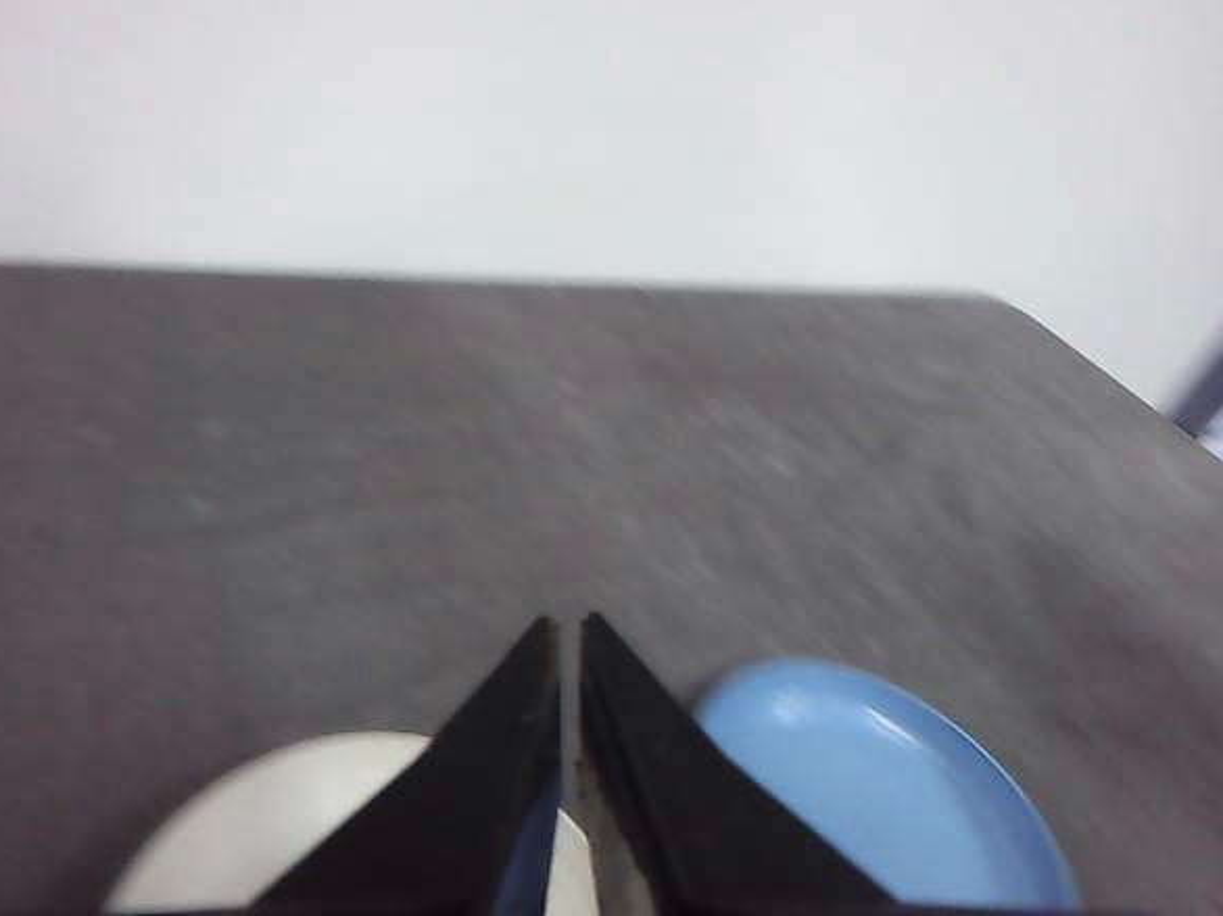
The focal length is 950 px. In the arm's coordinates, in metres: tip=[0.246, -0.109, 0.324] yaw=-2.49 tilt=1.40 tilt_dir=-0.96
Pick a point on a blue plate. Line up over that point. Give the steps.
Blue plate: pixel (890, 793)
Where the gripper would land: below the image
Error right in the image ≈ 0.244 m
Error up in the image ≈ 0.239 m
Image right, in the arm's axes = (cos(yaw), sin(yaw)) = (cos(-2.49), sin(-2.49)) = (-0.795, -0.606)
Image up, in the arm's axes = (-sin(yaw), cos(yaw)) = (0.606, -0.795)
Move = error right × image right + error up × image up = 0.244 × (-0.795, -0.606) + 0.239 × (0.606, -0.795) = (-0.049, -0.338) m
Target = tip + move = (0.246, -0.109) + (-0.049, -0.338) = (0.197, -0.447) m
Distance to move = √((-0.049)² + (-0.338)²) = 0.342 m
Lined up to begin with (within 0.02 m)? 0.342 ≥ 0.02, so no
